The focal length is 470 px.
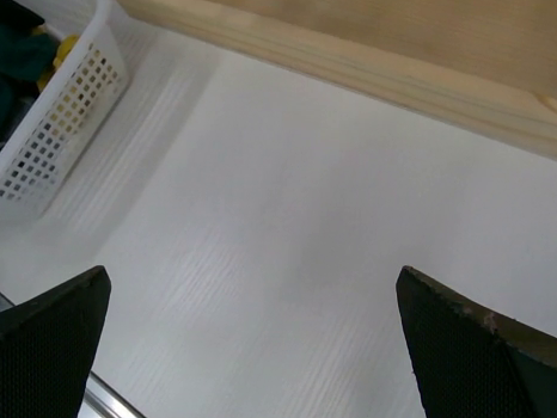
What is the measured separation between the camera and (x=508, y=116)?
0.337 meters

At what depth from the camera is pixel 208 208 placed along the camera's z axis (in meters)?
0.429

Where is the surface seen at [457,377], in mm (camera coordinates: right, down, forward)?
(40, 38, 107)

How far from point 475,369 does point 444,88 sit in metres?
0.290

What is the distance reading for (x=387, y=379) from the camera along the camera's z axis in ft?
1.110

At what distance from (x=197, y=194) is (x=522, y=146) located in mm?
275

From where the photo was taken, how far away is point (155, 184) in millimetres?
455

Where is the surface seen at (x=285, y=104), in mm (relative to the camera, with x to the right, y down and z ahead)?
(6, -98, 442)

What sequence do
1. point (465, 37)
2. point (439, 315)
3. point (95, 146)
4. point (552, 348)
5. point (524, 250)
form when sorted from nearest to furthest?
point (552, 348) → point (439, 315) → point (524, 250) → point (465, 37) → point (95, 146)

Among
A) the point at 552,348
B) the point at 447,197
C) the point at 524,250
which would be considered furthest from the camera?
the point at 447,197

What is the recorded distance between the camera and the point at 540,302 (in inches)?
12.84

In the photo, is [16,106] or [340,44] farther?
[16,106]

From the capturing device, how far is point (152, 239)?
0.435 meters

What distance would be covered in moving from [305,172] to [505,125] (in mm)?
160

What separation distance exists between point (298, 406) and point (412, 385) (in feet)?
0.280

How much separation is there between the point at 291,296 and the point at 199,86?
240 mm

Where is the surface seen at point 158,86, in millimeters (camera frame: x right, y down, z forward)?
(-129, -131, 497)

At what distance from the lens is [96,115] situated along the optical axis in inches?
18.77

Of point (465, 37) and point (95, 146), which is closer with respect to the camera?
point (465, 37)

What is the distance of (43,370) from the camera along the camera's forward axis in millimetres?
101

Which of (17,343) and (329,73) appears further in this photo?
(329,73)

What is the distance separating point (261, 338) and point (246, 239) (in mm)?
85

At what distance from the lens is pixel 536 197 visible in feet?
1.149
